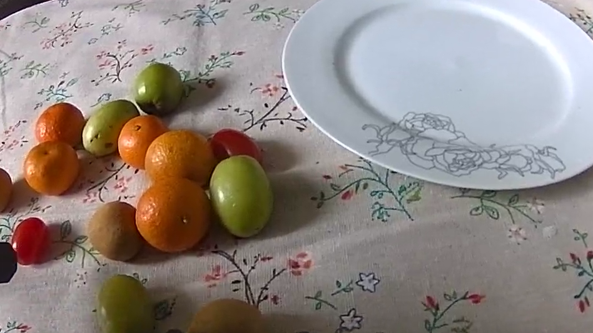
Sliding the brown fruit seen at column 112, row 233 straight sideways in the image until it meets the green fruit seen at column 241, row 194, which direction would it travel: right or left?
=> right
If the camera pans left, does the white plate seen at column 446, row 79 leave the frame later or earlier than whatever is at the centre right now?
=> earlier
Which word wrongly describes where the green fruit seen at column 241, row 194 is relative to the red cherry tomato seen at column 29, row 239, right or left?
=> left
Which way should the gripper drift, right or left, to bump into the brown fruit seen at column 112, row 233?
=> left
